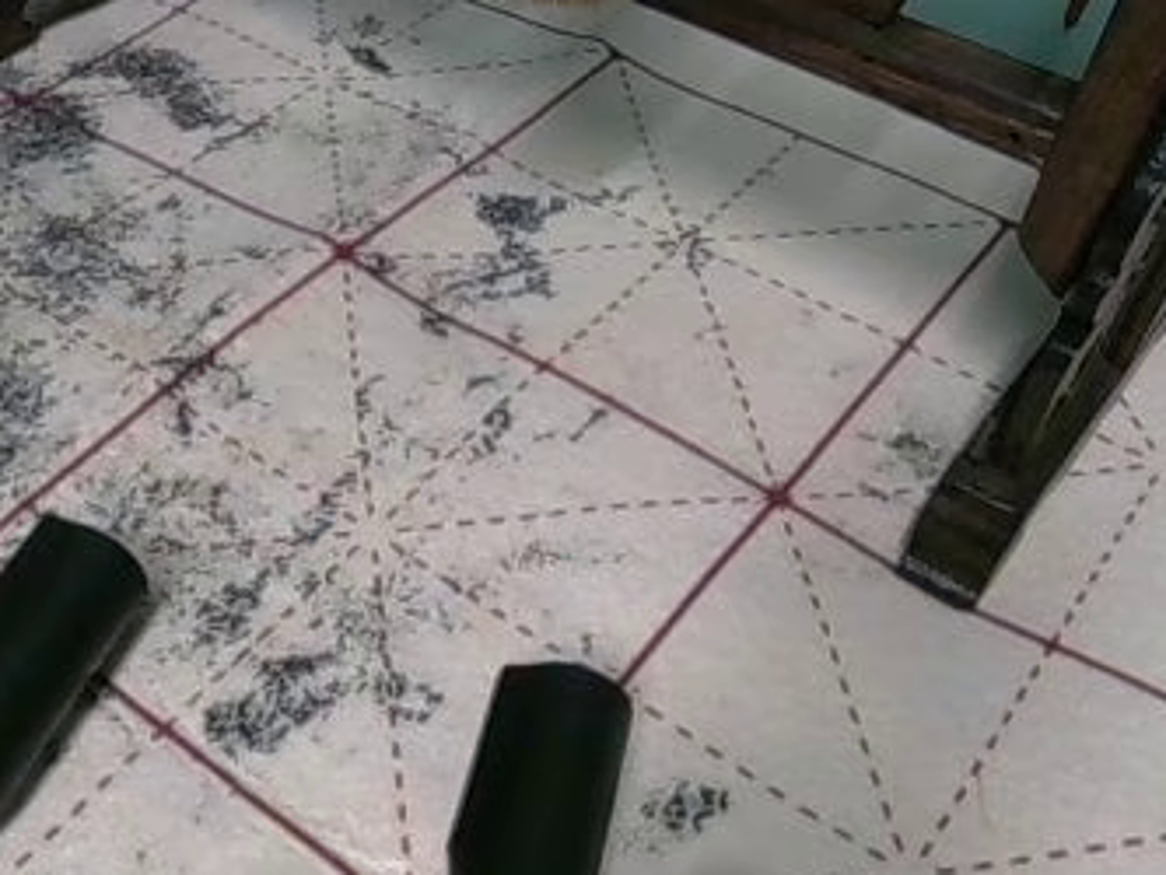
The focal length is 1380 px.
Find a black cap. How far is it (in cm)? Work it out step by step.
Pixel: (526, 838)
Edges: (460, 808), (604, 839)
Span in the image = sqrt((604 - 460)^2 + (839 - 808)^2) = 147 px
Actual span: about 2.0 cm
Depth = focal length * actual span / span in the image = 1380 * 2.0 / 147 = 18.8 cm
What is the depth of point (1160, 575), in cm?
22.4
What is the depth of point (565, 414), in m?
0.25
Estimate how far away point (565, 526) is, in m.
0.23
